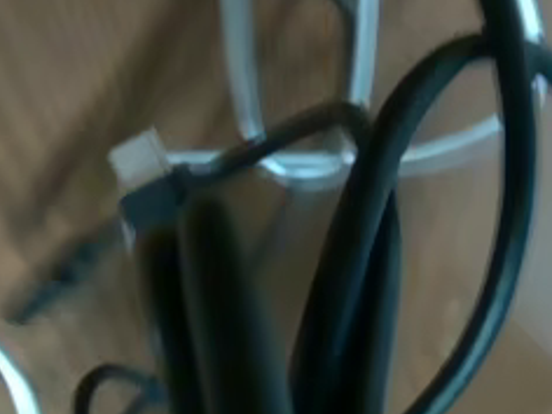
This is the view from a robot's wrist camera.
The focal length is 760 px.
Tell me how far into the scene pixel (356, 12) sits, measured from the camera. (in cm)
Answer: 24.1 centimetres
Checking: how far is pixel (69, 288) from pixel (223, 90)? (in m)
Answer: 0.081 metres
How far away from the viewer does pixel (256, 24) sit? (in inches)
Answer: 8.6 inches
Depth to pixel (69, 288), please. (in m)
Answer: 0.245 metres
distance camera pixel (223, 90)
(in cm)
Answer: 22.8 centimetres
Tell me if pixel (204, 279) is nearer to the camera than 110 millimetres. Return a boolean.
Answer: true
